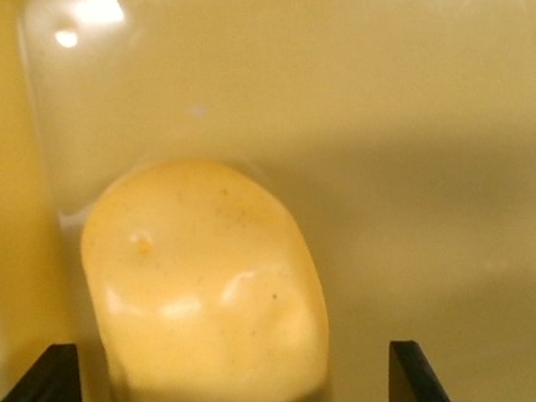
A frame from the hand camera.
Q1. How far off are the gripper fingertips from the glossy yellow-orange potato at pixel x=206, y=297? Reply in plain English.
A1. My estimate: 0.048 m.

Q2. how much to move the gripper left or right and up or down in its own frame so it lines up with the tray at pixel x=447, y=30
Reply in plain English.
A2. Move 0.067 m right and 0.105 m up.

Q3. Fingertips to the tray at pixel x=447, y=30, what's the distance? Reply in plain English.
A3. It measures 0.128 m.

